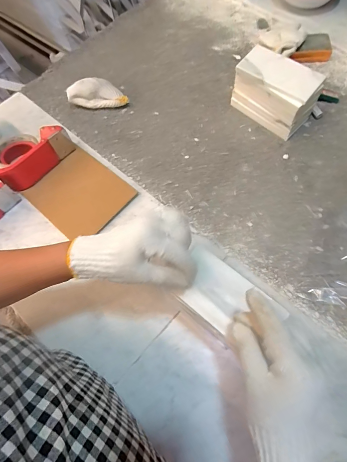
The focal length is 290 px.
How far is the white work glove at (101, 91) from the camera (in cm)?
64.2
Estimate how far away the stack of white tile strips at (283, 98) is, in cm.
58.4
